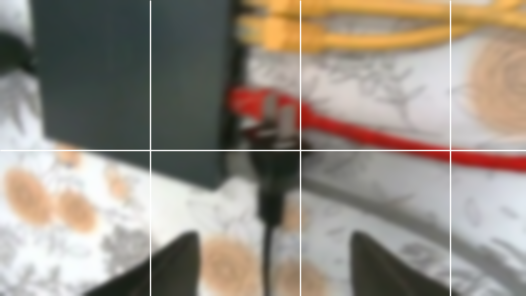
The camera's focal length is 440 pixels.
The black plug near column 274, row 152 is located 0.04 m from the end effector's fingertips.
